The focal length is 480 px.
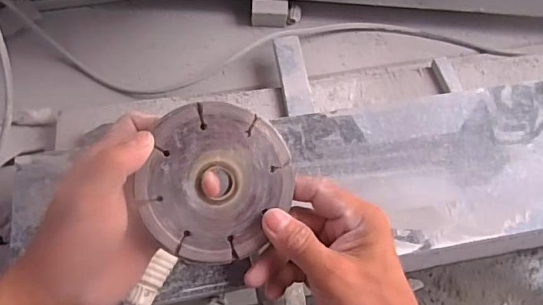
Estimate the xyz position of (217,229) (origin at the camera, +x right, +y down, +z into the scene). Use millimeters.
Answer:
(-36, 51, 314)

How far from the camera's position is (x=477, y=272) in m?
0.866

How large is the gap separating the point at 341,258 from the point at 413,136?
0.415 metres

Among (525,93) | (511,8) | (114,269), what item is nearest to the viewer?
(114,269)

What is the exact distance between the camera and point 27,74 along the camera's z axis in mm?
777

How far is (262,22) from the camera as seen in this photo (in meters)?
0.839

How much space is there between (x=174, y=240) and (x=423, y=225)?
0.403 meters

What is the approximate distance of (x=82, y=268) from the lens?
0.912 feet

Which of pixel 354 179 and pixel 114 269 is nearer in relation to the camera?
pixel 114 269

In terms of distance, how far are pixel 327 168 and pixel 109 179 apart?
0.406 m

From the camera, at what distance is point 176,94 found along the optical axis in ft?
2.484

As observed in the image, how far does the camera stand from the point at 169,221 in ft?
1.005

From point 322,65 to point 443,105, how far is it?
0.730ft

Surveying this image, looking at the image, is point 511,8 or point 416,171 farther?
point 511,8

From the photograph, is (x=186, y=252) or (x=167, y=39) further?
(x=167, y=39)

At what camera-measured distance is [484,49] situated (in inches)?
33.71

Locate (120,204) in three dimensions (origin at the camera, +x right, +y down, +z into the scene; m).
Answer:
(-0.090, 0.031, 0.285)

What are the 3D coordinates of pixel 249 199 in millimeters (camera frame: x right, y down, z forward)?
(-14, 31, 318)

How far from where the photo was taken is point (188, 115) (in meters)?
0.307

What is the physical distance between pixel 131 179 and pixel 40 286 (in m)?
0.079

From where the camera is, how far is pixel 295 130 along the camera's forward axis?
0.670 metres

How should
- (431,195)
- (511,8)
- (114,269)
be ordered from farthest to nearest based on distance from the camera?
(511,8) → (431,195) → (114,269)

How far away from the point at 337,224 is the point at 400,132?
38.8 centimetres
